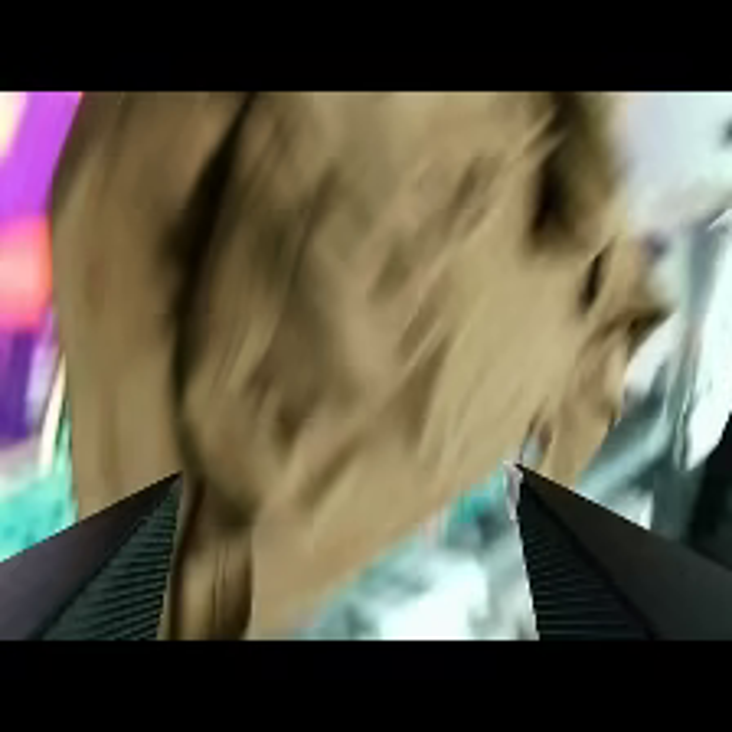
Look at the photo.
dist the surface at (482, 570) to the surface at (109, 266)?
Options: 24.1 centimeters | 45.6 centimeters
45.6 centimeters
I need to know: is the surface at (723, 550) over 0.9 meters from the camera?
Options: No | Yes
Yes
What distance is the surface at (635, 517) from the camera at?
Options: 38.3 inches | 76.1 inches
38.3 inches
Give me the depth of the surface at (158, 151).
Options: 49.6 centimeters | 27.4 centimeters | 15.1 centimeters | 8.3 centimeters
27.4 centimeters
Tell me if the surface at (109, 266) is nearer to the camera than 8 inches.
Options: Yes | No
No
